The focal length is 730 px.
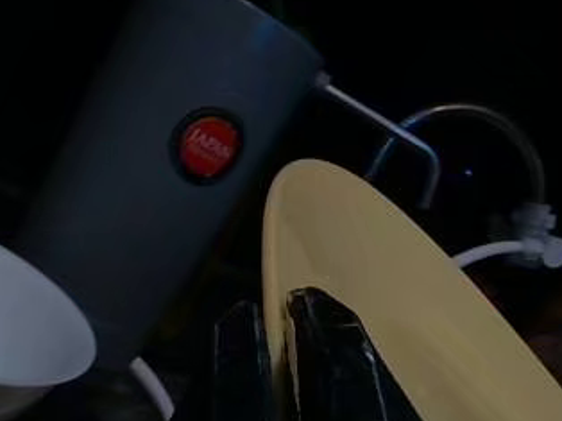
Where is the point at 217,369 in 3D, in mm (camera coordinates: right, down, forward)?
(-7, 19, 85)

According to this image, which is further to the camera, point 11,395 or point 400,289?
point 11,395

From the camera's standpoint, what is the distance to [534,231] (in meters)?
0.73

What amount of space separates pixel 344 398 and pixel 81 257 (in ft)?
1.22

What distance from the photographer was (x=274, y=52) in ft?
1.41

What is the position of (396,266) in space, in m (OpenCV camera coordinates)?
(0.034, 0.016, 0.221)

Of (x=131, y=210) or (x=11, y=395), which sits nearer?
(x=11, y=395)

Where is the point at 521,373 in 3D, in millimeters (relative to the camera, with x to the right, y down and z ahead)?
(80, 54, 250)

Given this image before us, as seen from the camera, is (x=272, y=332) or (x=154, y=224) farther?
(x=154, y=224)

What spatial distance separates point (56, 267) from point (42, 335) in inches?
2.74

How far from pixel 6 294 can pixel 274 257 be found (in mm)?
303

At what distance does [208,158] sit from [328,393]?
0.36 metres

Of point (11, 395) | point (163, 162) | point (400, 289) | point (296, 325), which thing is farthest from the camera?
point (163, 162)

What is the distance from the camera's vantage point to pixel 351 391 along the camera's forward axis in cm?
8.2

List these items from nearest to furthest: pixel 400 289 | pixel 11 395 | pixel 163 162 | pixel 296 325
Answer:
pixel 296 325, pixel 400 289, pixel 11 395, pixel 163 162

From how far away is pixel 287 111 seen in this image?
0.47 m

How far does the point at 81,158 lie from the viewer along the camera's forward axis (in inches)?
17.01

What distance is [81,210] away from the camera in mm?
429

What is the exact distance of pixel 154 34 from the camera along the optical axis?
422 millimetres

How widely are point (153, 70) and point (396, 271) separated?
249 mm

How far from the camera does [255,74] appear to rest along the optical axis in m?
0.43

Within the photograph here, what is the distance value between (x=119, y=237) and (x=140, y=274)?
0.101 ft

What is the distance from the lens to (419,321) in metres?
0.23
